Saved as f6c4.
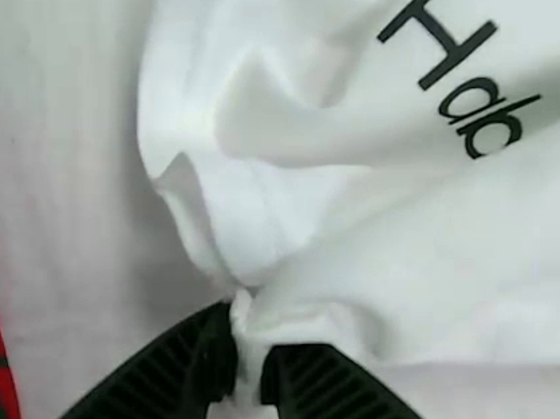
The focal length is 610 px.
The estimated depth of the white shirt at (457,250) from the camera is 126 millimetres.
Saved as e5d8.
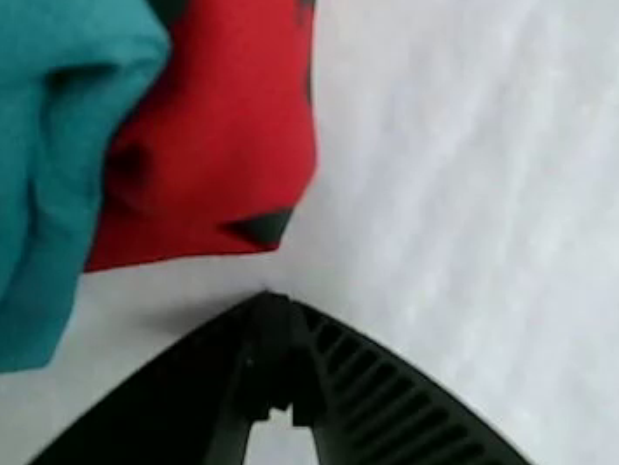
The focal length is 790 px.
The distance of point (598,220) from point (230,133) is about 59 millimetres.
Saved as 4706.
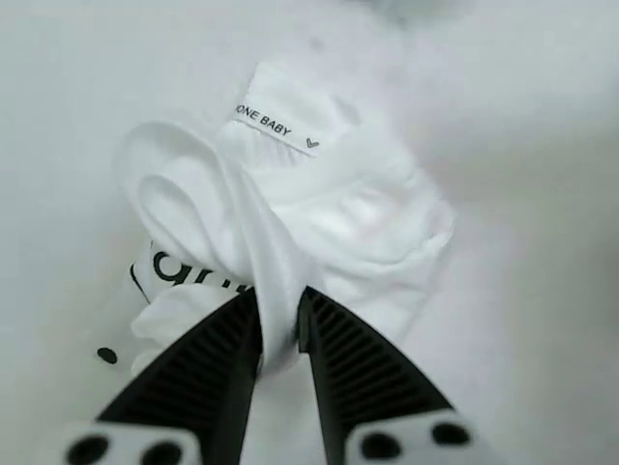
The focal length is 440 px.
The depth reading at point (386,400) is 85 millimetres.
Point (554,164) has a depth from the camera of 181 millimetres.
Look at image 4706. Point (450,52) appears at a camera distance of 173 millimetres.
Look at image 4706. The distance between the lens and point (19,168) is 202 millimetres.
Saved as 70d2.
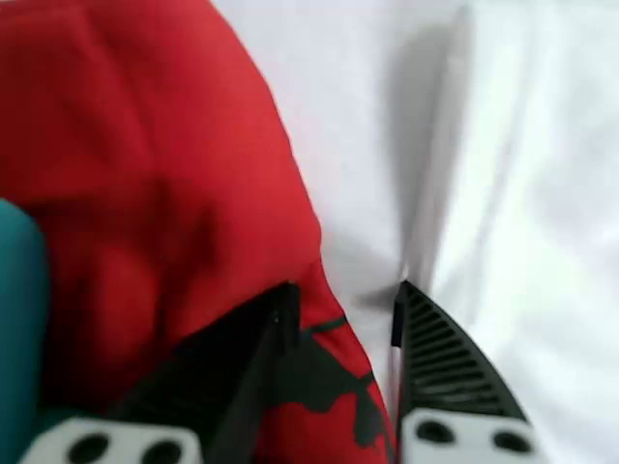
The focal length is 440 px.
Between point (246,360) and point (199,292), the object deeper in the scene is point (199,292).
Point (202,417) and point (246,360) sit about 17 millimetres from each other.
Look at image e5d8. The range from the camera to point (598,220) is 115 millimetres.
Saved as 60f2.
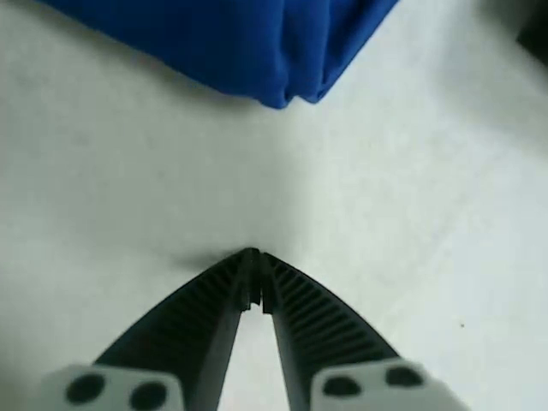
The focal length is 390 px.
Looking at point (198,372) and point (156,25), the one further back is point (156,25).
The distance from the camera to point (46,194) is 121 millimetres.
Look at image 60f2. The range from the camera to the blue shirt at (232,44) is 99 millimetres.
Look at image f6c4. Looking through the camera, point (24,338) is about 151 millimetres away.
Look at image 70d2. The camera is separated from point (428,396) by 84 millimetres.
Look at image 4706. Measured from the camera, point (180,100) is 186 millimetres away.
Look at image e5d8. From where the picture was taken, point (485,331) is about 121 millimetres away.
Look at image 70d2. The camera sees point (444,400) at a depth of 83 millimetres.
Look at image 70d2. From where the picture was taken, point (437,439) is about 76 millimetres away.
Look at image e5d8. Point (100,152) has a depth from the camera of 87 millimetres.
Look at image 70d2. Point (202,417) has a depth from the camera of 82 millimetres.
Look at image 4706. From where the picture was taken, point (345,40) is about 175 millimetres away.
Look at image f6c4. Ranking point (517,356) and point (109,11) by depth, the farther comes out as point (109,11).
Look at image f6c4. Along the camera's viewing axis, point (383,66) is 130 millimetres out.
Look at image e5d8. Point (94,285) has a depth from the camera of 123 millimetres.
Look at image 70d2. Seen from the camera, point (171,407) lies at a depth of 84 millimetres.
